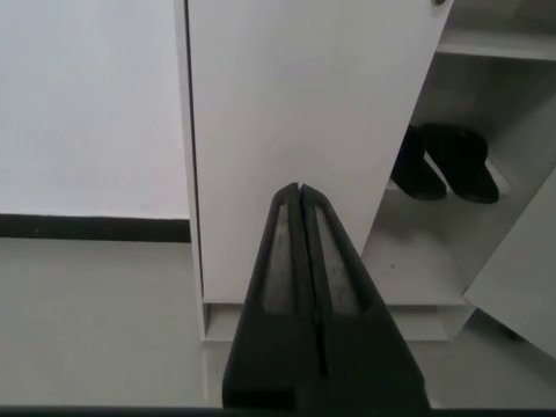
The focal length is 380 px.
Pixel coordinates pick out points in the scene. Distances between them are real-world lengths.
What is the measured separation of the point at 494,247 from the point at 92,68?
833 mm

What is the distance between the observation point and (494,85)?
751 mm

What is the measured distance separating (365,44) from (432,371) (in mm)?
725

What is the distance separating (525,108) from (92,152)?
2.788 feet

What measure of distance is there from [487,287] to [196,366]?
603 mm

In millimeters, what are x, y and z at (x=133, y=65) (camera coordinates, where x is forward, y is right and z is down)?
(706, -274, -270)

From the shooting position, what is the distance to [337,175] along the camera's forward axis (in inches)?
21.00

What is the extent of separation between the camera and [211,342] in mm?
814

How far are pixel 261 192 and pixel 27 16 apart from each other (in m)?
0.525

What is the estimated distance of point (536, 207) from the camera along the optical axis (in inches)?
24.11

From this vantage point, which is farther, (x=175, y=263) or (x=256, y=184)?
(x=175, y=263)

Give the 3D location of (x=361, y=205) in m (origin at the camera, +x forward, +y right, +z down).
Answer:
(0.576, 0.125, -0.004)

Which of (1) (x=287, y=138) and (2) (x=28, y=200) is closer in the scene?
(1) (x=287, y=138)

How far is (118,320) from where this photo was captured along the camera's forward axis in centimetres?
82.4

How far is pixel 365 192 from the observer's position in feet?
1.841

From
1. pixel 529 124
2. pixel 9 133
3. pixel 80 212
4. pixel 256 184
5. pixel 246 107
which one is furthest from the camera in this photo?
pixel 80 212

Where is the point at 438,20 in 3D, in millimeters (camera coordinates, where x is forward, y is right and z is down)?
(408, 170, -201)

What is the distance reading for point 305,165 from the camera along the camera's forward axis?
1.692 ft

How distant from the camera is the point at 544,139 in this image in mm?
615

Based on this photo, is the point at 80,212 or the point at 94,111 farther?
the point at 80,212

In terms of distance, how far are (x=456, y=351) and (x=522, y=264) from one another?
0.311 m

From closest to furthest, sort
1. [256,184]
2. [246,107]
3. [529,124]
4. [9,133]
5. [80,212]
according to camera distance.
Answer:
[246,107] < [256,184] < [529,124] < [9,133] < [80,212]

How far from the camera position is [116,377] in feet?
2.431
